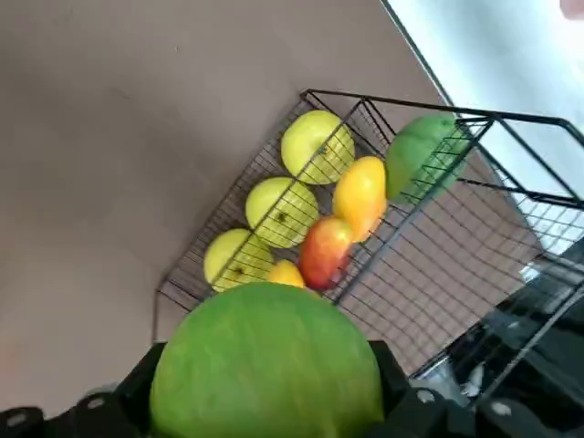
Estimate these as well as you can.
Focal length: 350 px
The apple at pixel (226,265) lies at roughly 41.4 cm from the camera.
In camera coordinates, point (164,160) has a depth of 57.6 cm.
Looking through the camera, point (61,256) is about 58.7 cm away.
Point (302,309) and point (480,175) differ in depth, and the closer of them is point (302,309).
